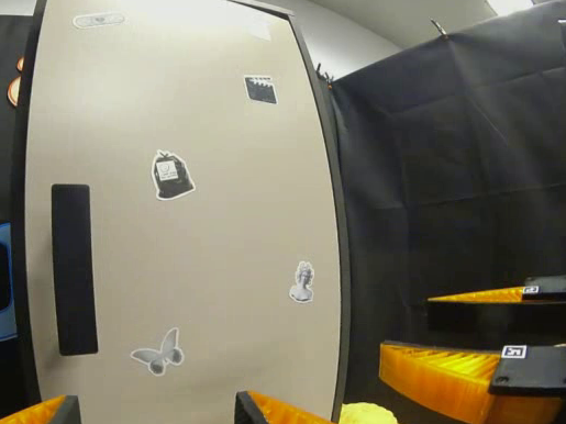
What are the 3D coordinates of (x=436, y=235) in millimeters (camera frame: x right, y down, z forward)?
(557, 81, 1167)

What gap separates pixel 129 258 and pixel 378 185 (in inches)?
46.22

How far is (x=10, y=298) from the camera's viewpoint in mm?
539

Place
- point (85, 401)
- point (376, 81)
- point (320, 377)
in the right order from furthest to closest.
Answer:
point (376, 81), point (320, 377), point (85, 401)

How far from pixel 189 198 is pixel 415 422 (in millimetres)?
1257

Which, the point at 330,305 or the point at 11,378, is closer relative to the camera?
the point at 330,305

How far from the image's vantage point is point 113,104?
0.32m

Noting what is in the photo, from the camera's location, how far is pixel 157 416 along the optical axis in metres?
0.29

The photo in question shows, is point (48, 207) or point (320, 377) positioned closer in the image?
point (48, 207)

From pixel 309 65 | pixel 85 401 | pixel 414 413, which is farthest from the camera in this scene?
pixel 414 413

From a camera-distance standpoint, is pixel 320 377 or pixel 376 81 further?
pixel 376 81

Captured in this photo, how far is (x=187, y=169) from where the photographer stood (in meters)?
0.35

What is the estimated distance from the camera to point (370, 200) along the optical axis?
135.6 centimetres

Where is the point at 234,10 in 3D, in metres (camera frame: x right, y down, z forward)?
(-0.041, -0.339, 0.445)

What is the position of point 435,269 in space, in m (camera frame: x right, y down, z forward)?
(0.557, 0.208, 1.154)

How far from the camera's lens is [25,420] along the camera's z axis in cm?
8.4

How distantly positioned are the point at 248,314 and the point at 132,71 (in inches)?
12.92

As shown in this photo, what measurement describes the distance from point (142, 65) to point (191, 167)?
0.15m

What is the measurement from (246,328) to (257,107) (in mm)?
290

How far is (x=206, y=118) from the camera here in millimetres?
372

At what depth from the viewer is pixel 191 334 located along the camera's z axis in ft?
1.05

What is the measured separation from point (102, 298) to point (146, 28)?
365 mm

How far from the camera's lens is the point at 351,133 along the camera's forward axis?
4.695ft
